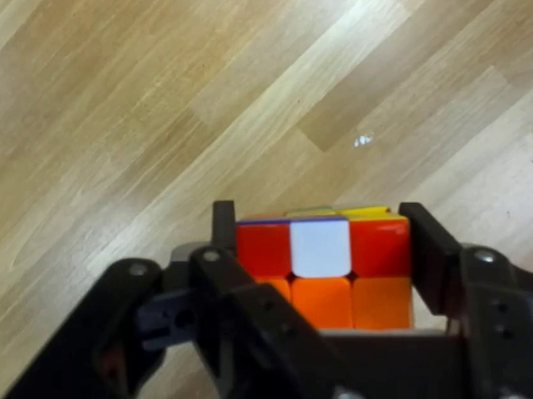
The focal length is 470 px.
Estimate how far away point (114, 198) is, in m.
0.294
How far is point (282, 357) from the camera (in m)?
0.079
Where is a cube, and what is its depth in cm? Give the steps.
Location: (320, 235)
Opposite edges: (319, 217), (321, 277)
Apparent size = sqrt((321 - 319)**2 + (277 - 217)**2) = 60 px
Real size ~ 1.8 cm
Distance = focal length * real size / apparent size = 470 * 1.8 / 60 = 14.1 cm
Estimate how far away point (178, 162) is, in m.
0.287
